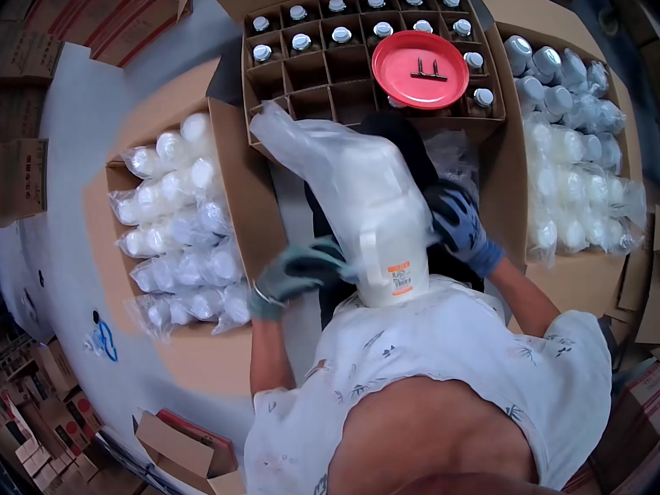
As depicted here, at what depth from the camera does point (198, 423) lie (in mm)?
1353

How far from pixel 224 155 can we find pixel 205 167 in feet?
0.211

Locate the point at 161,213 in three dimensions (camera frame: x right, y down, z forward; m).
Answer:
(-0.543, -0.110, 0.718)

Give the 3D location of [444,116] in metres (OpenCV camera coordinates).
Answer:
(0.304, -0.343, 0.583)

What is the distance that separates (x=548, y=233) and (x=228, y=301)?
3.017 feet

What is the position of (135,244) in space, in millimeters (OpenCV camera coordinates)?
(-677, -10, 730)

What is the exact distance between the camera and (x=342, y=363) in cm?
25.0

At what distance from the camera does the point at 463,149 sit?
64.1 cm

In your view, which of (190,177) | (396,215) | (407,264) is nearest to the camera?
(396,215)

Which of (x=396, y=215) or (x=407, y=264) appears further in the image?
(x=407, y=264)

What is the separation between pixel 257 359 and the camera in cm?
36.0

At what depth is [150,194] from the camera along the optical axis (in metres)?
0.685

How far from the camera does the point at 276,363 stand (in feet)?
1.200

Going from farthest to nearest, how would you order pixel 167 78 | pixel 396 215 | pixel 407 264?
pixel 167 78 > pixel 407 264 > pixel 396 215

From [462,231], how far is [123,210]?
98.6 cm

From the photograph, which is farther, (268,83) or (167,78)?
(167,78)

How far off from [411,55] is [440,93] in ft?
0.416

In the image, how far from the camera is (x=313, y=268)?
12.90 inches

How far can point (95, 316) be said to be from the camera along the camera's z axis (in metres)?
1.336

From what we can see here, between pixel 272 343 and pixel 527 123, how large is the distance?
2.452 ft

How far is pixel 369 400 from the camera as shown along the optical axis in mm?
189

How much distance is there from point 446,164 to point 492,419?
0.686 meters

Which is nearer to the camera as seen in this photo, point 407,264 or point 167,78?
point 407,264
